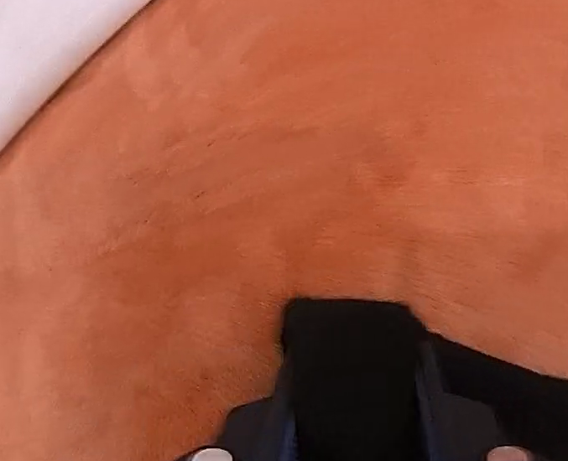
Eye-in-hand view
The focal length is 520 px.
What depth would a depth sensor at the camera report for the spot at (146, 90)? Answer in cm.

Roughly 16.9 centimetres

Distance, the spot at (172, 38) to the spot at (146, 90)? Answer in cm.

Roughly 2.7 centimetres

Give me the depth of the spot at (228, 175). Answer in cm.

Roughly 14.7 centimetres

